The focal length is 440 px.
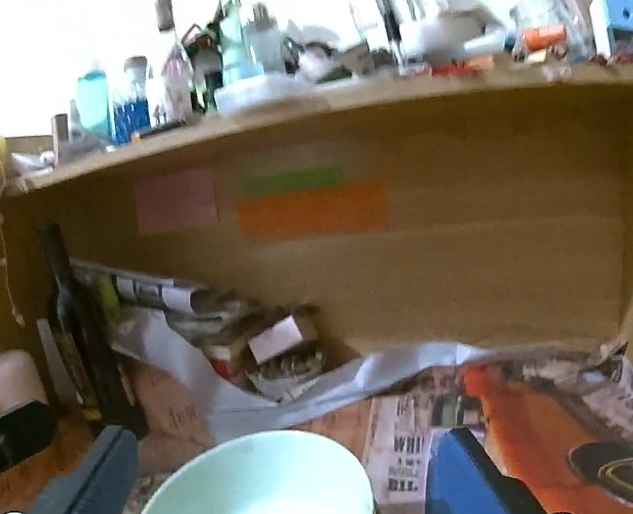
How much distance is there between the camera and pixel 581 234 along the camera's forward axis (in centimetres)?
49.0

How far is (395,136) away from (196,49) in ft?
0.908

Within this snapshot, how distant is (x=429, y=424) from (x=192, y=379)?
287mm

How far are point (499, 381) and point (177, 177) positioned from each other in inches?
20.99

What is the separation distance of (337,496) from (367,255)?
37.9 centimetres

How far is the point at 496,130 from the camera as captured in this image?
19.69 inches

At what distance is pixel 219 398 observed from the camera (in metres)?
0.526

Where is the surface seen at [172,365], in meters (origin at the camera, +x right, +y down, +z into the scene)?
(-0.177, 0.131, 0.510)

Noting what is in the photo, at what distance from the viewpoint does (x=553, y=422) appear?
404mm

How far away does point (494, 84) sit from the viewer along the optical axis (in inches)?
11.89

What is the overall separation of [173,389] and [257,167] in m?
0.313

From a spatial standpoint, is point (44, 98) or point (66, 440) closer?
point (66, 440)

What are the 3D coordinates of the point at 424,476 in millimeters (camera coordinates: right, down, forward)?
(103, 198, 362)

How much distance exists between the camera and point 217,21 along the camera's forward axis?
0.498 m

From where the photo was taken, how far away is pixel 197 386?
20.10 inches

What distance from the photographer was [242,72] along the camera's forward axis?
0.346 metres

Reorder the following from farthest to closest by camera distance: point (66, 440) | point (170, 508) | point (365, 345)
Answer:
1. point (365, 345)
2. point (66, 440)
3. point (170, 508)

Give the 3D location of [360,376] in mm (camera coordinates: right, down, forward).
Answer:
(57, 149, 539)

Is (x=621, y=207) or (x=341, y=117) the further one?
(x=621, y=207)

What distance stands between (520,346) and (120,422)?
52.5cm

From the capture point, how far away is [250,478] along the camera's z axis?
267 mm

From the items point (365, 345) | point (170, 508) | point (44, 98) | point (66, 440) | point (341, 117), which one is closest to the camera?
point (170, 508)

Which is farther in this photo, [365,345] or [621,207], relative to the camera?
[365,345]
